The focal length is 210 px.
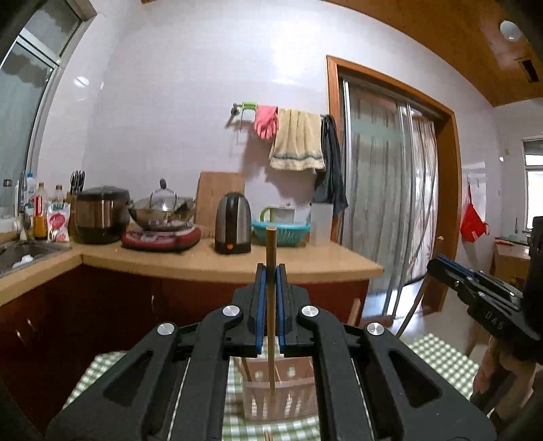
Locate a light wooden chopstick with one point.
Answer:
(270, 250)

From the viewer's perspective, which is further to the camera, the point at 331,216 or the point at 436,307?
the point at 436,307

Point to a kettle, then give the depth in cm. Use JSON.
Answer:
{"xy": [233, 224], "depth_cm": 75.8}

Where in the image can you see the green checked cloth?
(441, 352)

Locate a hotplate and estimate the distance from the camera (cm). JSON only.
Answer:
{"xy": [161, 240], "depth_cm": 69.9}

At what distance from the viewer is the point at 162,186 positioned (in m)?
0.753

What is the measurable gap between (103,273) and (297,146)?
1.100 m

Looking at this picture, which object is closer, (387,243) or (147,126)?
(147,126)

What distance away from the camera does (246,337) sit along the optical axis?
0.069m

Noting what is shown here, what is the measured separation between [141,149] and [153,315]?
974 mm

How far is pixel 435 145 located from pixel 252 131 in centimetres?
194.0

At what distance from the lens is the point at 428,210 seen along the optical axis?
5.419ft

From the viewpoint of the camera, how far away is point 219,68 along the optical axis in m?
1.074

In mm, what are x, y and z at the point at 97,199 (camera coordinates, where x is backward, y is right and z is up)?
(-645, -719, 80)

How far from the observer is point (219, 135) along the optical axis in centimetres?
112.1

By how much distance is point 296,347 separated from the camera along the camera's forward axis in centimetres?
6.6

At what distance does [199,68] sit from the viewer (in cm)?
105.4

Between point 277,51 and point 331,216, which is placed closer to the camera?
point 331,216

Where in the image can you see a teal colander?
(280, 232)

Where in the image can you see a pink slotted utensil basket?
(278, 394)

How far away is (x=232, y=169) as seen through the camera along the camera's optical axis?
114.9 centimetres

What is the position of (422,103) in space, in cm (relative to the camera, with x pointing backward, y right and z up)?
(-137.9, 144.3, 110.8)

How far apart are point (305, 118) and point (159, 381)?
1.234 m
